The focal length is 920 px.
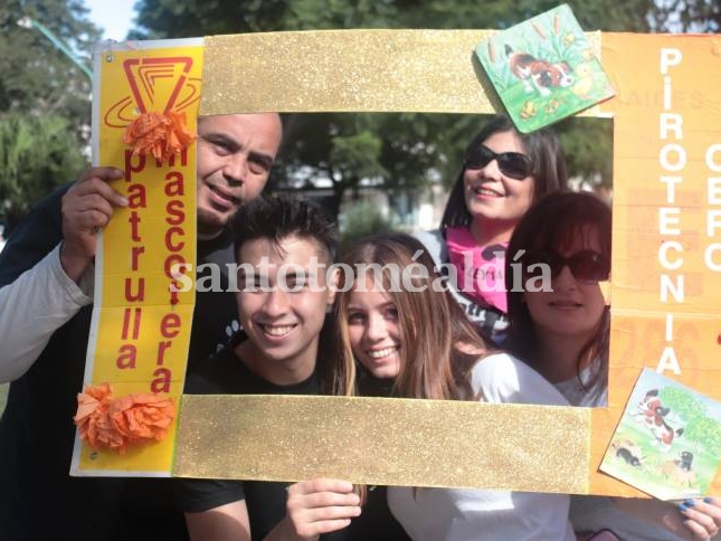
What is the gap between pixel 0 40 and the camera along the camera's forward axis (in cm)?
3858

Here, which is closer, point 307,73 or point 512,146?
point 307,73

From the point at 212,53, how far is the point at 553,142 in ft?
4.99

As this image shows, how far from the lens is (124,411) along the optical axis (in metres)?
1.90

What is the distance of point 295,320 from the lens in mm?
2094

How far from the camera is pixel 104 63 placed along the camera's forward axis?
6.64ft

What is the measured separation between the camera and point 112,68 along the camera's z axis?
202cm

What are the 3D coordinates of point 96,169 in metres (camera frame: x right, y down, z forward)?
(-0.58, -0.22, 2.01)

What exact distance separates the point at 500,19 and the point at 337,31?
7711mm

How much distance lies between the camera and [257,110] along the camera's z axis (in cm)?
194

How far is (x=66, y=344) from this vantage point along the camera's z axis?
224 centimetres

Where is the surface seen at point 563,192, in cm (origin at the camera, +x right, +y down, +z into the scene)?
(53, -20, 238)

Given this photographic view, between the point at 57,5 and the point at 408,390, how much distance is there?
157 ft

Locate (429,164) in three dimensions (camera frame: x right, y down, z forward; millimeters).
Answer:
(1122, -1710, 14819)

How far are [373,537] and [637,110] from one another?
3.81 ft

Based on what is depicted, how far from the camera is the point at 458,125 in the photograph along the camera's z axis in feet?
31.9

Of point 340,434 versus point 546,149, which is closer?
point 340,434

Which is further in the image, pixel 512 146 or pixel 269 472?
pixel 512 146

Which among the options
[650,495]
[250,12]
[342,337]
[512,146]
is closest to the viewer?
[650,495]

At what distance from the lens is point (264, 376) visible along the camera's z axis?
2180mm

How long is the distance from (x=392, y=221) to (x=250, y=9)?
33.4 ft

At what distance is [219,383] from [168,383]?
0.20 m

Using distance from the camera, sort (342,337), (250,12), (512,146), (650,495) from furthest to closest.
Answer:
(250,12)
(512,146)
(342,337)
(650,495)
